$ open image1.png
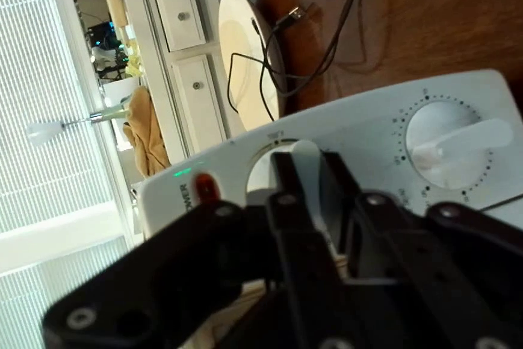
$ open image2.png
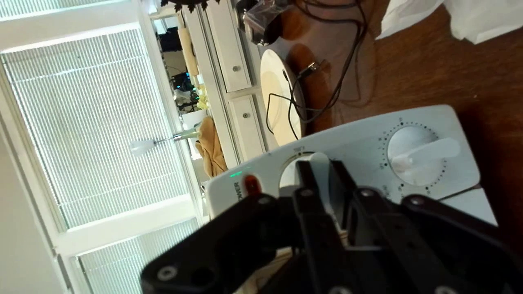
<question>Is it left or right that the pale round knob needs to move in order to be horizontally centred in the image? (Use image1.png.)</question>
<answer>left</answer>
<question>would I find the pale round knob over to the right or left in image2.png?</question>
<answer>right</answer>
